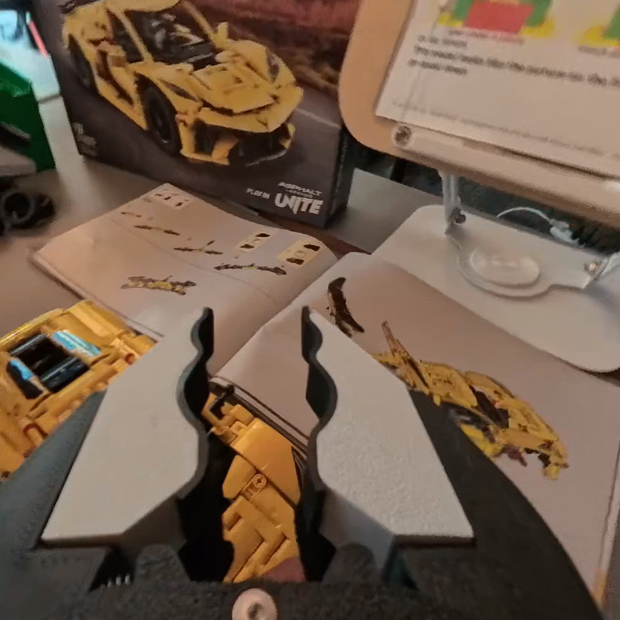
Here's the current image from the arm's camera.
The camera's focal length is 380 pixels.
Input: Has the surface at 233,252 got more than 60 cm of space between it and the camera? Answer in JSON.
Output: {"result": false}
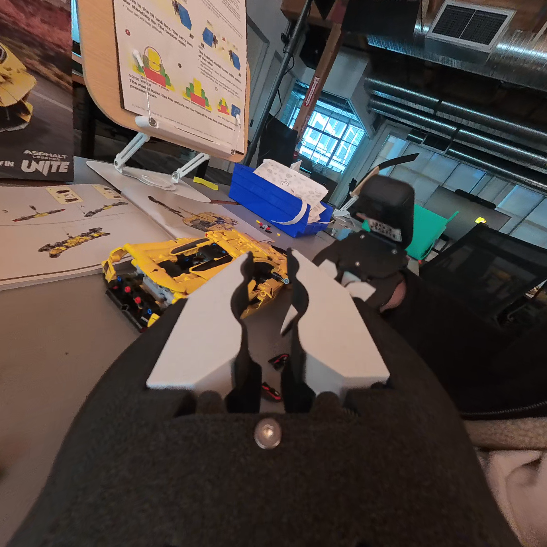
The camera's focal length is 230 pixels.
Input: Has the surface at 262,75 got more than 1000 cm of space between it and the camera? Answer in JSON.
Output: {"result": false}
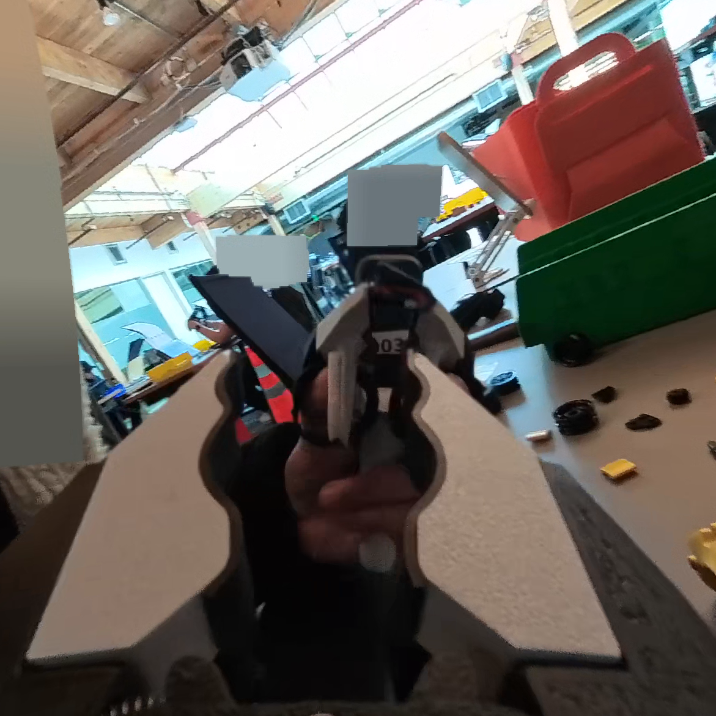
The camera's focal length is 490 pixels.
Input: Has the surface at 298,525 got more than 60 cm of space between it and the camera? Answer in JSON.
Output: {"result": false}
